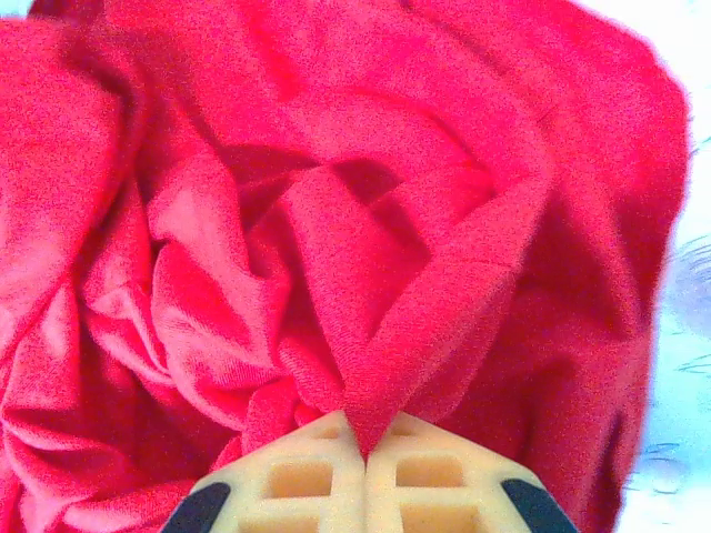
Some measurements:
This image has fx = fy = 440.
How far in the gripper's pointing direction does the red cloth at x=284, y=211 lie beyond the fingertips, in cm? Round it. about 7 centimetres
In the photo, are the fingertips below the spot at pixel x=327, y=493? no
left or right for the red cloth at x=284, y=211 left
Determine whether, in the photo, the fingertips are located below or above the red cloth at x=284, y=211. below
